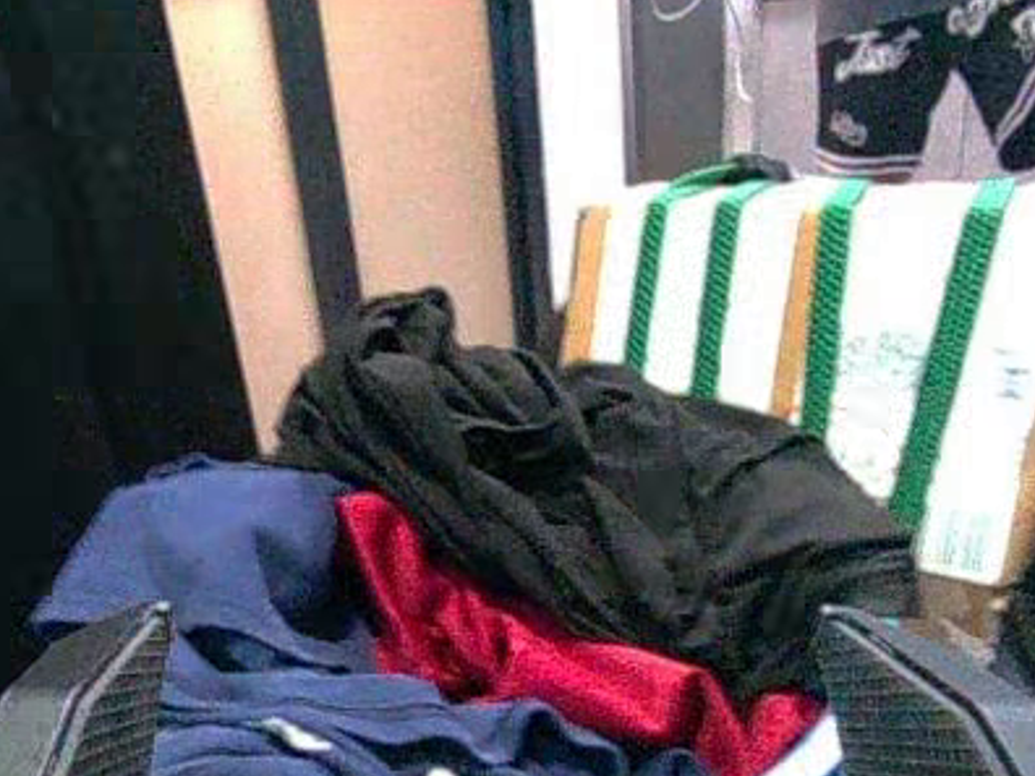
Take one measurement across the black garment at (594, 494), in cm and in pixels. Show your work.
Real size ≈ 26.1 cm
Opposite edges: (303, 379), (893, 613)
Apparent size = √((893 − 303)² + (613 − 379)²) = 635 px
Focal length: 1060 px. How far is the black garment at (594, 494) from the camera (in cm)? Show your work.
Distance = focal length × real size / apparent size = 1060 × 26.1 / 635 = 43.6 cm
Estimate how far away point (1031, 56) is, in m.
1.138
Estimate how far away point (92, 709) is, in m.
0.087
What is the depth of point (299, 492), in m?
0.450
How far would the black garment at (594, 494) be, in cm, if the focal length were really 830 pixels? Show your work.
Distance = focal length × real size / apparent size = 830 × 26.1 / 635 = 34.1 cm
